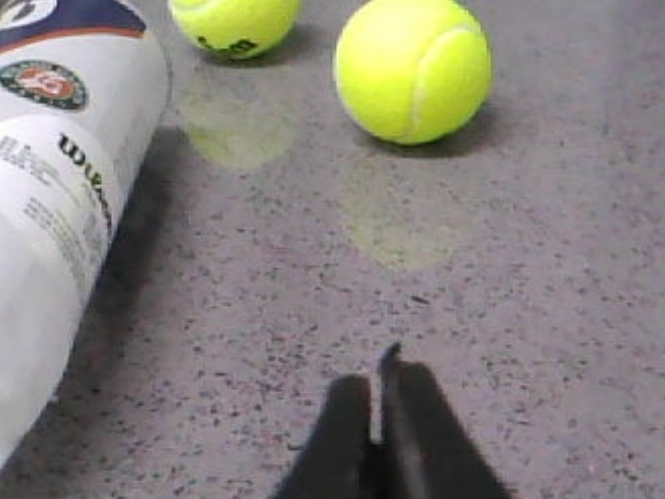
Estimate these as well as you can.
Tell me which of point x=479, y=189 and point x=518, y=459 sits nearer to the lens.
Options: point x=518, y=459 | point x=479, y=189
point x=518, y=459
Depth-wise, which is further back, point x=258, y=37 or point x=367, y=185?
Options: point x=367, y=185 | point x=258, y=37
point x=258, y=37
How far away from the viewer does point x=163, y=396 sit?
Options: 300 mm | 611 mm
300 mm
